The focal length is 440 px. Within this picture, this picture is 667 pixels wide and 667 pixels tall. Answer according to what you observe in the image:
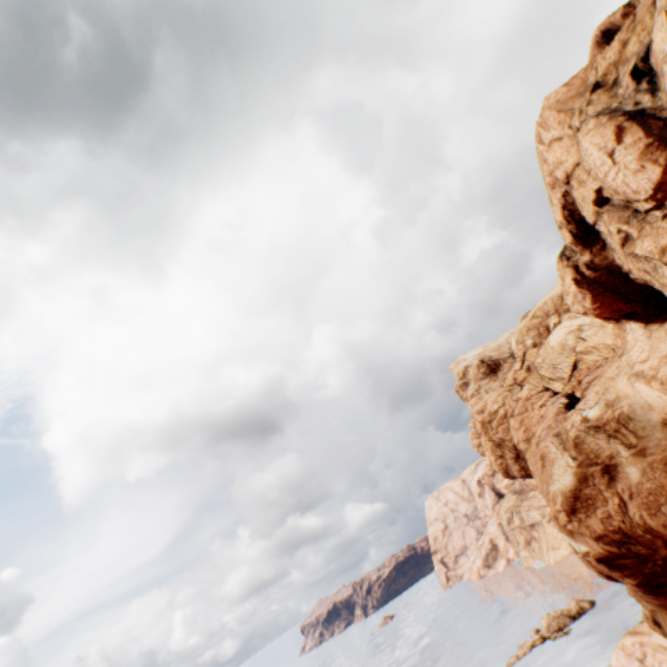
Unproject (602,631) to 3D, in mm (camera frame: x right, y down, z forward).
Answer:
(37750, 42112, 63262)

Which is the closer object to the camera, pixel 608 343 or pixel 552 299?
pixel 608 343

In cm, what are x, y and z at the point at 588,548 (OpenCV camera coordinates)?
(1449, 1233, 2573)

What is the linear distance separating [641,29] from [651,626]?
33045 millimetres

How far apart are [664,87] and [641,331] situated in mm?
10994

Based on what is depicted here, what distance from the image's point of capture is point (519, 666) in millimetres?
68575

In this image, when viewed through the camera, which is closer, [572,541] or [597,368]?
[572,541]

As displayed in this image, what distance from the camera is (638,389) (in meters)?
21.3

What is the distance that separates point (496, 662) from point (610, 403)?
75.3 m

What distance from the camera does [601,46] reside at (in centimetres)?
2279

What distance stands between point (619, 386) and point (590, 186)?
417 inches

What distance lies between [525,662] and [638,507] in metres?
63.9

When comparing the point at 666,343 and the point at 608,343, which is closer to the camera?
the point at 666,343

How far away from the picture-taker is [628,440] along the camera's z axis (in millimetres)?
22581

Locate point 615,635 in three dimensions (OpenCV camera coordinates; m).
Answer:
(37.59, 40.64, 60.30)

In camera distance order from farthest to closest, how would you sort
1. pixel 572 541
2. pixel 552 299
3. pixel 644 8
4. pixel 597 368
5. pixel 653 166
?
1. pixel 552 299
2. pixel 597 368
3. pixel 572 541
4. pixel 644 8
5. pixel 653 166

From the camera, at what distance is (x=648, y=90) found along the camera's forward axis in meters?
15.6

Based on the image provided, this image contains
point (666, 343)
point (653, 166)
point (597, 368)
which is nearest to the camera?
point (653, 166)

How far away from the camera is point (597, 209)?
18.6 meters

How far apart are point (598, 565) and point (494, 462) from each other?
4532cm

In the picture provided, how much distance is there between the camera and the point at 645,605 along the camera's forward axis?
90.1ft

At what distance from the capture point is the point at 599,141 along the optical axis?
1523 centimetres

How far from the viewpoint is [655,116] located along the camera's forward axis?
49.0ft
